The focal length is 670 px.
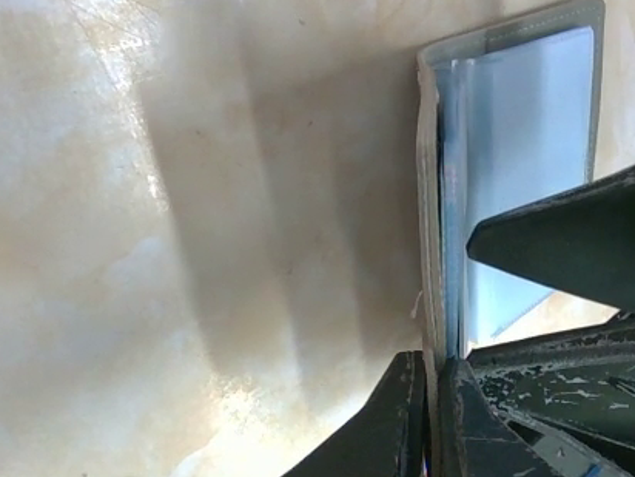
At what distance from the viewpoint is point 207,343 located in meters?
0.166

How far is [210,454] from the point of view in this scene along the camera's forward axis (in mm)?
177

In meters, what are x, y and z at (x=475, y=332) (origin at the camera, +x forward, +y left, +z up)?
(0.225, -0.055, -0.033)

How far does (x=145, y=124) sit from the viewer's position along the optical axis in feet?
0.468

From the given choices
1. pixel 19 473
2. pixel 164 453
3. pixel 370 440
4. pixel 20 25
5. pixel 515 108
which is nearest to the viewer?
pixel 370 440

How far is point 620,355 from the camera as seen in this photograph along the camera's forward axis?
125 mm

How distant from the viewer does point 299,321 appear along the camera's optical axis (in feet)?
0.599

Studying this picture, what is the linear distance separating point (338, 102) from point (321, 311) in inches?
2.22

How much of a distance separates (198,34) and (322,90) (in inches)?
1.35

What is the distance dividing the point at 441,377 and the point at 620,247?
7.7 centimetres

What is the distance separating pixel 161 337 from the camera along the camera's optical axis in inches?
6.23

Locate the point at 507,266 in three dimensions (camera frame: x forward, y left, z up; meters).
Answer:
(0.183, -0.054, -0.008)

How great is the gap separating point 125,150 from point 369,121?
0.064 metres

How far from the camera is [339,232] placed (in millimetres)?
182

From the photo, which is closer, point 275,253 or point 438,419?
point 438,419

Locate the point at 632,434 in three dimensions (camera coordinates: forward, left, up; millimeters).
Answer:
(140, -71, -44)

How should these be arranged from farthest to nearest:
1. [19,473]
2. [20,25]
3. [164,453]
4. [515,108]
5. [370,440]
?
1. [515,108]
2. [164,453]
3. [19,473]
4. [20,25]
5. [370,440]

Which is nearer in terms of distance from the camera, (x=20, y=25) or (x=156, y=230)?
(x=20, y=25)

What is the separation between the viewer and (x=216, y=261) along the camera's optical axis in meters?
0.161

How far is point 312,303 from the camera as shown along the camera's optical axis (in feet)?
0.601

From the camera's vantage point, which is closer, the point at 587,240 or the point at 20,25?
the point at 20,25

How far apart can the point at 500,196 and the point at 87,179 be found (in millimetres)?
129

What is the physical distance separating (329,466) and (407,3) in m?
0.130
